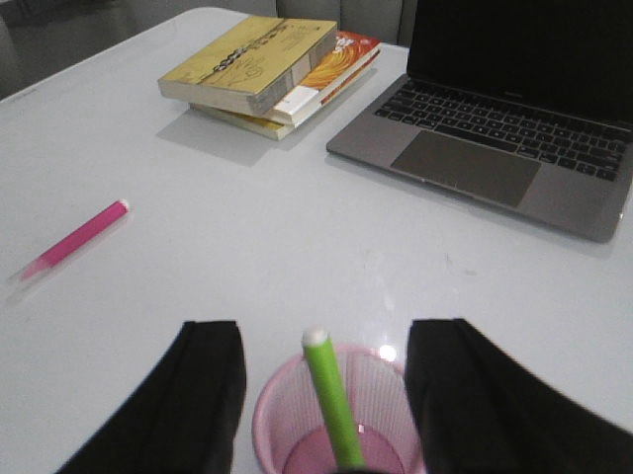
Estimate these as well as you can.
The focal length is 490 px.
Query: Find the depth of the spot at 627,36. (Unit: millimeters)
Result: 525 millimeters
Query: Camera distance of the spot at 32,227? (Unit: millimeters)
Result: 500 millimeters
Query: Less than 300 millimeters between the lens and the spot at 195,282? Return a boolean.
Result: false
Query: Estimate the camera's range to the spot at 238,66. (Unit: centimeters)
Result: 59.2 centimeters
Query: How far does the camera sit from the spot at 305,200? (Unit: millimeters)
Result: 510 millimeters
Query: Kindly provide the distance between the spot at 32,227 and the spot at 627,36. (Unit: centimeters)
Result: 65.6 centimeters
